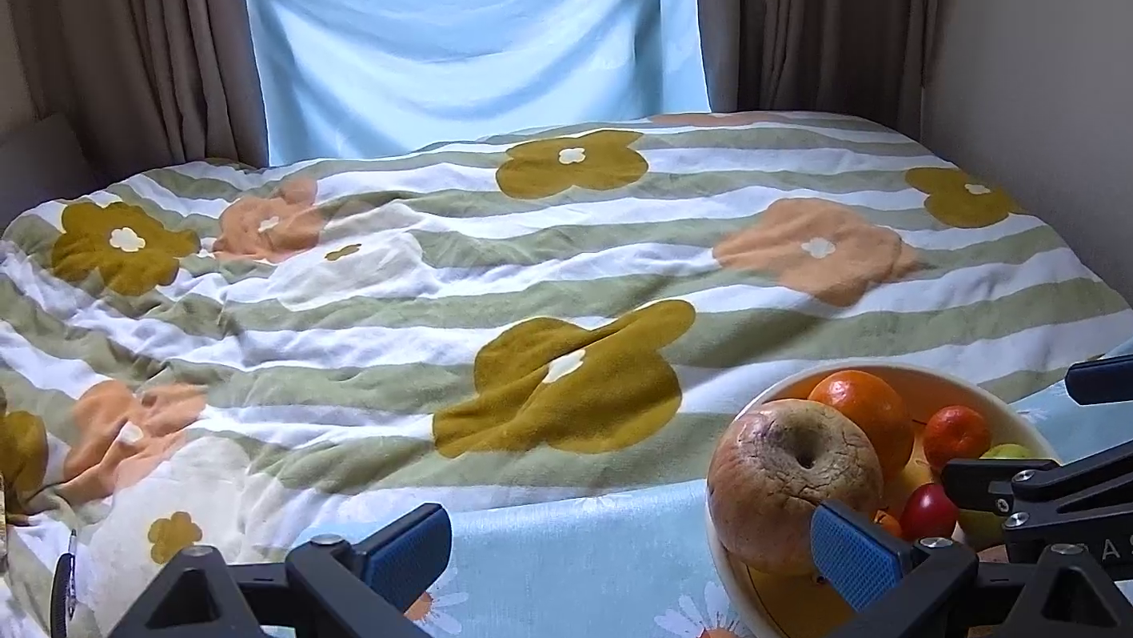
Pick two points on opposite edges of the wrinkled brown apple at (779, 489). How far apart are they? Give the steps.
True size ≈ 7.0 cm
Edges: (721, 543), (853, 423)
Size in the image = √((853 - 721)² + (543 - 423)²) = 178 px
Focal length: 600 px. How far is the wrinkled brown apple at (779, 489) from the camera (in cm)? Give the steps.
Depth = focal length · true size / size in the image = 600 · 7.0 / 178 = 23.6 cm
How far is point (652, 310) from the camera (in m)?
0.687
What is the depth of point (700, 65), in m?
1.367
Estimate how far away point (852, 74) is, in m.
1.277
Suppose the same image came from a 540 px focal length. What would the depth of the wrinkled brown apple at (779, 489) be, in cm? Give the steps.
Depth = focal length · true size / size in the image = 540 · 7.0 / 178 = 21.2 cm
